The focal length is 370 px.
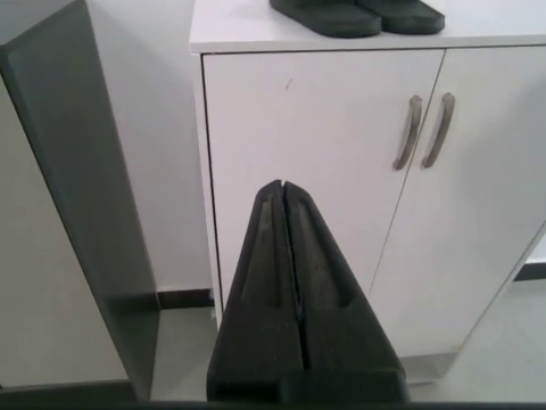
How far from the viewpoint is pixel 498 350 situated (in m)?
0.94

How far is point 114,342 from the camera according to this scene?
630 mm

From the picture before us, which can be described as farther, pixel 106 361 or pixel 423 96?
pixel 106 361

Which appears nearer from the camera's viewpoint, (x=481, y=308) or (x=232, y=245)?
(x=232, y=245)

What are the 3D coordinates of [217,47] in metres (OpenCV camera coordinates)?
(-0.057, -0.163, 0.384)

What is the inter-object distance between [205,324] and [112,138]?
21.35 inches

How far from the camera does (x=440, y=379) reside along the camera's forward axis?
86.8 centimetres

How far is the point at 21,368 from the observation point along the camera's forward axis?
2.089 feet

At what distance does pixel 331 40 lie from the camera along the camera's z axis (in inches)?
15.48

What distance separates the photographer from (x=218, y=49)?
386 millimetres

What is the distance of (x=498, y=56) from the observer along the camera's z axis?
42.2cm

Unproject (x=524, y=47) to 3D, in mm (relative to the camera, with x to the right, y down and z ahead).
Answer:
(272, -171, 416)

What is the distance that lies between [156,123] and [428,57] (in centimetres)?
47.6

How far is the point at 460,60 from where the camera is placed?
1.381 feet

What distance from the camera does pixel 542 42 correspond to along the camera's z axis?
41.3 centimetres

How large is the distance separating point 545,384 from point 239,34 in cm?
101.5

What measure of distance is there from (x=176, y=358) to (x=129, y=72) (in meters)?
0.66

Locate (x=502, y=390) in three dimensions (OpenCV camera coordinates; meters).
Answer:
(0.522, 0.422, 0.863)

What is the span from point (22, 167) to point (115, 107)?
0.28 meters

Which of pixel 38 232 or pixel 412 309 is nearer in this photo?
pixel 38 232

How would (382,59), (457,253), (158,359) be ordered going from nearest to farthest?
1. (382,59)
2. (457,253)
3. (158,359)

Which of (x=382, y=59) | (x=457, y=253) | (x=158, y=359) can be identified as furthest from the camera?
(x=158, y=359)

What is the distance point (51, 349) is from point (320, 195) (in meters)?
0.53
